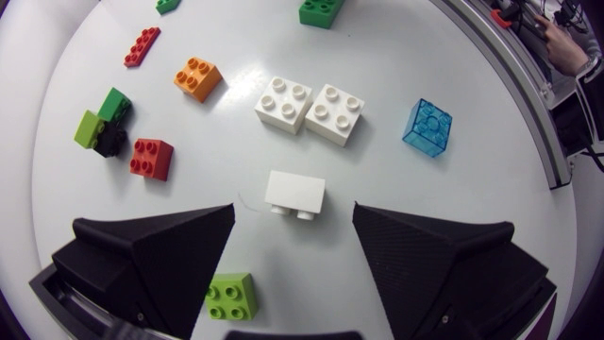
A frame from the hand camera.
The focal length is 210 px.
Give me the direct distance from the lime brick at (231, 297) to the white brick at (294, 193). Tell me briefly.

It comes to 8.0 centimetres.

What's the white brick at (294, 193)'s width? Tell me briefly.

The white brick at (294, 193): about 1.9 centimetres.

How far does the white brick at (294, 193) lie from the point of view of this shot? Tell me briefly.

About 11.6 centimetres from the camera.

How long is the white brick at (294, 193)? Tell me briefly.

I'd say 3.2 centimetres.

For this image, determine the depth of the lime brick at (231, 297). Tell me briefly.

That's 11.0 centimetres.

